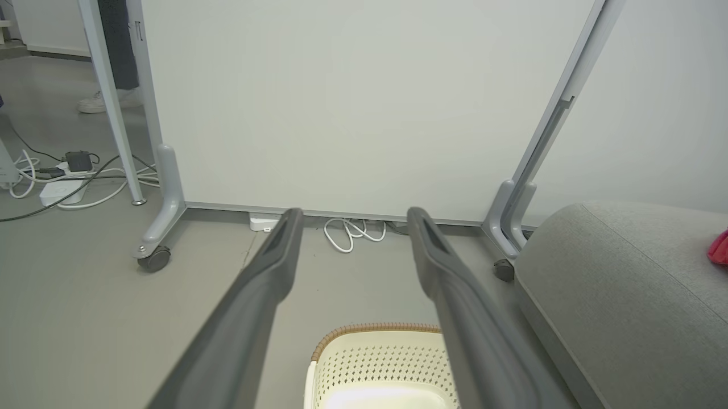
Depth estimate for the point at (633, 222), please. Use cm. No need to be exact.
48 cm
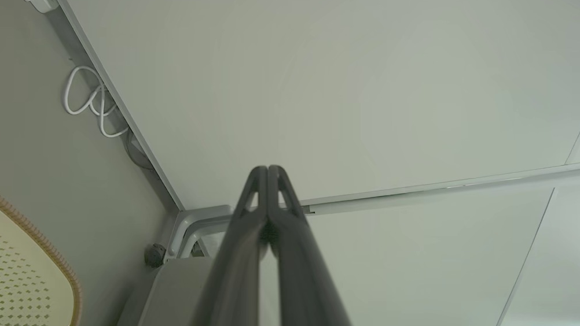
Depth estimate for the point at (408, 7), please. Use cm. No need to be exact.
58 cm
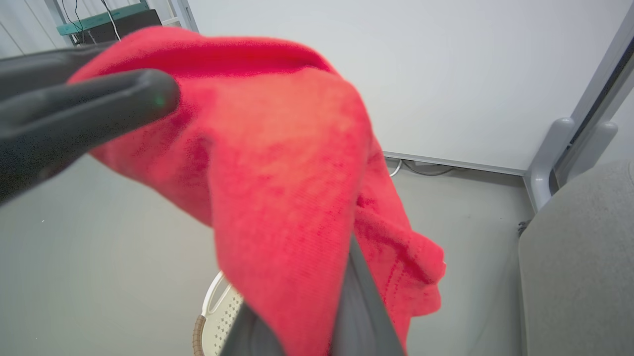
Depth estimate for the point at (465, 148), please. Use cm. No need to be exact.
65 cm
